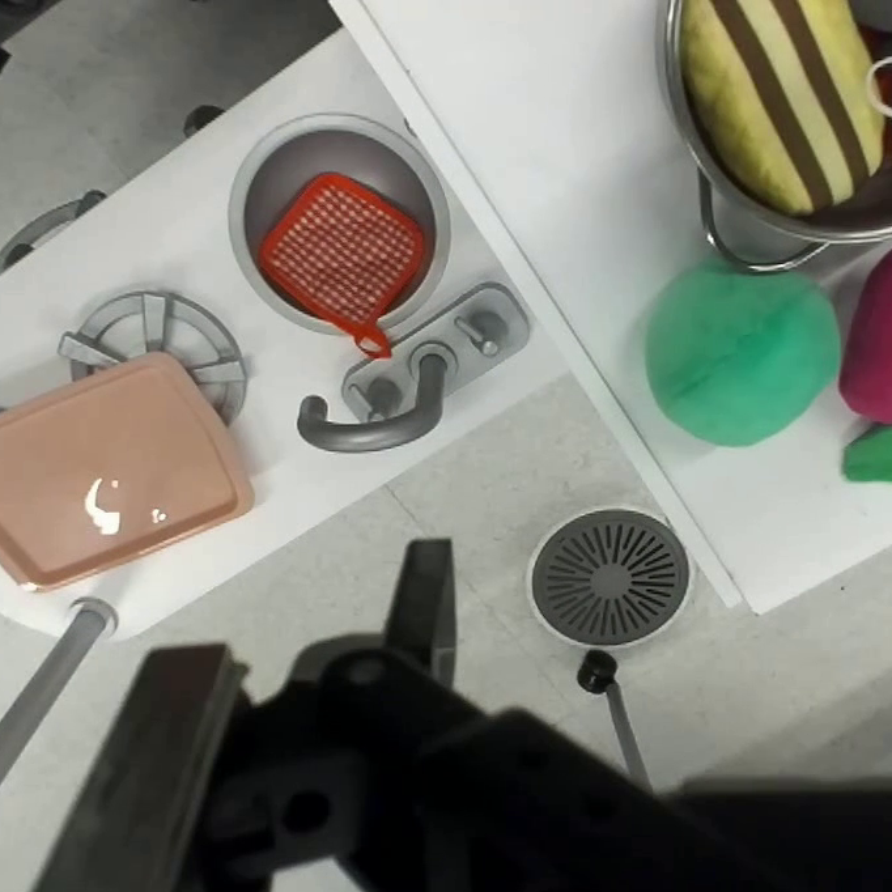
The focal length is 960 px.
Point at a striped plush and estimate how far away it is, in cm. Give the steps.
Position in the image: (777, 63)
Endpoints: (695, 107), (873, 107)
Size in pixels = 873 - 695 = 178 px
Real size ≈ 5.4 cm
Depth = focal length × real size / size in pixels = 960 × 5.4 / 178 = 29.1 cm
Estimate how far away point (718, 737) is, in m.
1.502
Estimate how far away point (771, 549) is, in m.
0.419
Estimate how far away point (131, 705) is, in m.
0.106
